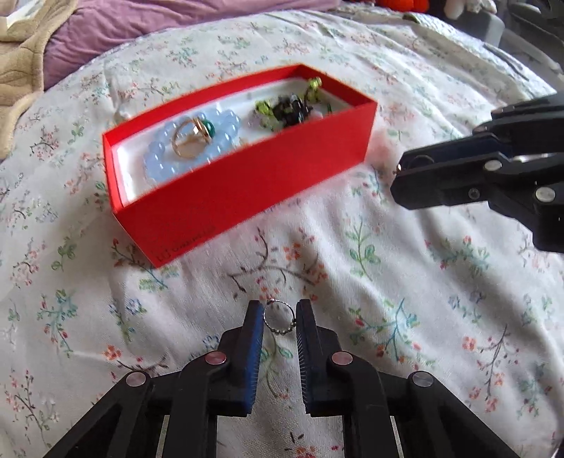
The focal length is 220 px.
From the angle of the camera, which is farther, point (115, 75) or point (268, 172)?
point (115, 75)

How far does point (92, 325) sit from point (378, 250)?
18.9 centimetres

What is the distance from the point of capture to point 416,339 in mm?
124

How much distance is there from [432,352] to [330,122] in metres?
0.150

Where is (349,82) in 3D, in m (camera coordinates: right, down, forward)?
(0.085, -0.194, 0.274)

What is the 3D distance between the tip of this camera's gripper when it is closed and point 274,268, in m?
0.026

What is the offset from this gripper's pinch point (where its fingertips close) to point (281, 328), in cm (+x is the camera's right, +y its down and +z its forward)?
(0.0, 1.5, 0.3)

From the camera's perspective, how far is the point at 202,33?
311mm

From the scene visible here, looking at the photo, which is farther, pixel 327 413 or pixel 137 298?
pixel 137 298

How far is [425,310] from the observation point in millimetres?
134

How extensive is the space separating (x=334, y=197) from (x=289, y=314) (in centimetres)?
8.7

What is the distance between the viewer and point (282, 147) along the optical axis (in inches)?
5.52

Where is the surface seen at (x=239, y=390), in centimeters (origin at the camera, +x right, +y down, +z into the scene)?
(-1.3, 4.7, 6.8)

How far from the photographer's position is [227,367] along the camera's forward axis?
0.074 meters

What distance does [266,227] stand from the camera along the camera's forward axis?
6.48 inches

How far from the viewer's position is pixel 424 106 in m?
0.248

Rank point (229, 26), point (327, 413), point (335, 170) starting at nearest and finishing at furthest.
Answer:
point (327, 413), point (335, 170), point (229, 26)

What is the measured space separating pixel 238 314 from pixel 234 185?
0.235ft

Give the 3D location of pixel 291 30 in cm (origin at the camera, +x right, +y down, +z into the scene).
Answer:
(1.6, -35.0, 33.4)

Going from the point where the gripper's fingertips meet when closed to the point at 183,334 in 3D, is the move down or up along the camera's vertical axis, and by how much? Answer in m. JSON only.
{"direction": "down", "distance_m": 0.019}

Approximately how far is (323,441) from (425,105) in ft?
1.115

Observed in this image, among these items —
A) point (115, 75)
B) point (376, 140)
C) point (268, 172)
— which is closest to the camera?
point (268, 172)

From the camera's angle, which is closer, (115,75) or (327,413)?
(327,413)

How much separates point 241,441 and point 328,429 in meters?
0.044

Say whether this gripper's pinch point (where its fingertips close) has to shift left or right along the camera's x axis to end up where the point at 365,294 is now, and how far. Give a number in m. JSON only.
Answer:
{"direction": "right", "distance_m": 0.048}

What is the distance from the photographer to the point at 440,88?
0.281 metres

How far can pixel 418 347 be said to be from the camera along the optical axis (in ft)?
0.396
